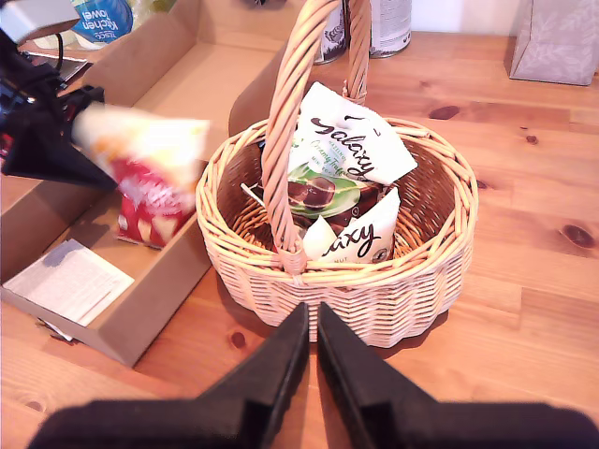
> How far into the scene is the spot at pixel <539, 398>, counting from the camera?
314 millimetres
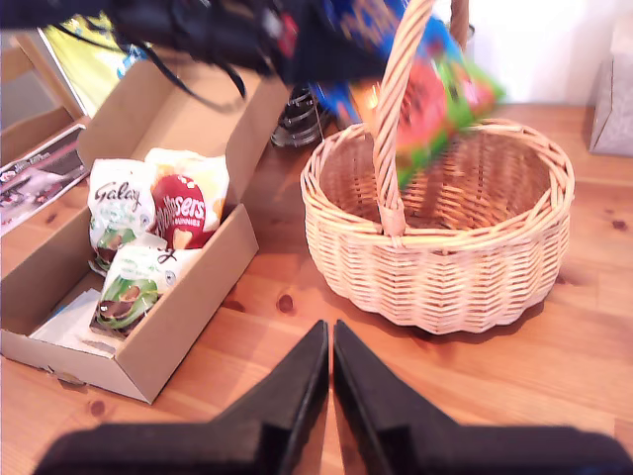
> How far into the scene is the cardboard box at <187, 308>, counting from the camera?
398 millimetres
